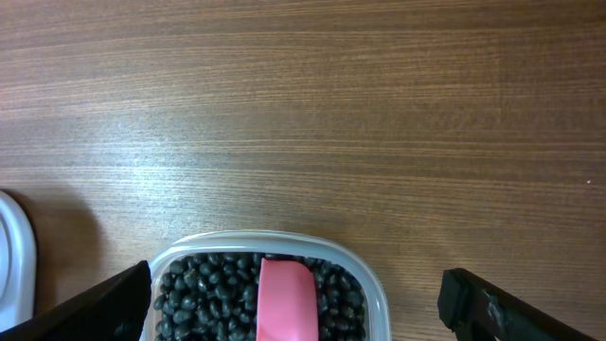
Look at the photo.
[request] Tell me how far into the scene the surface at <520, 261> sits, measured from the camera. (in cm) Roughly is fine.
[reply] 22
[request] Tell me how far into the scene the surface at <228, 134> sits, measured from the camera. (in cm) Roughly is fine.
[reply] 28
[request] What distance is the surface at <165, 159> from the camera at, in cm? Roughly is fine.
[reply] 29
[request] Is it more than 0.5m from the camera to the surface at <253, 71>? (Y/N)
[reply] N.
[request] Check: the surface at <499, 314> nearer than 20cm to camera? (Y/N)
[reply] Y.
